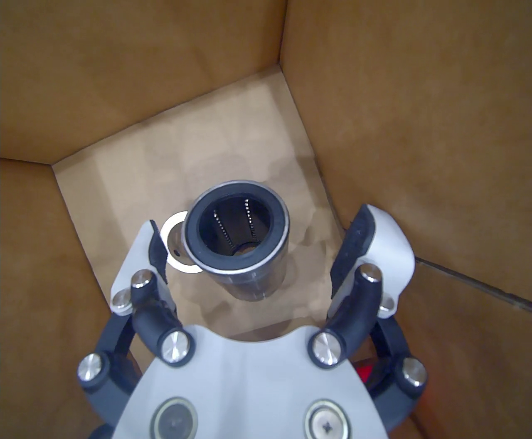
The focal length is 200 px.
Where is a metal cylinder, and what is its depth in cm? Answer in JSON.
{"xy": [235, 229], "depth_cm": 12.3}
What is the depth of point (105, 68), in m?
0.110
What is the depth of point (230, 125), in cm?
15.8
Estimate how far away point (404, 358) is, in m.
0.061
